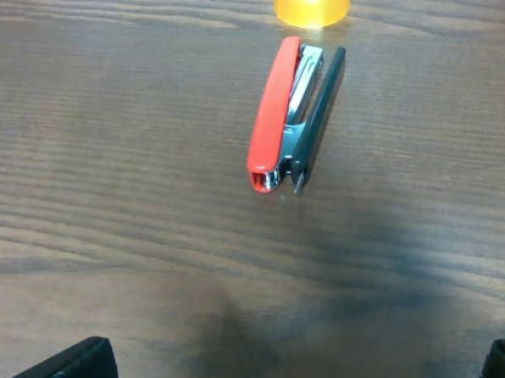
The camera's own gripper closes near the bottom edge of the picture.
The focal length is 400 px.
[INFO] the stapler from gripper fingertips: 13cm.
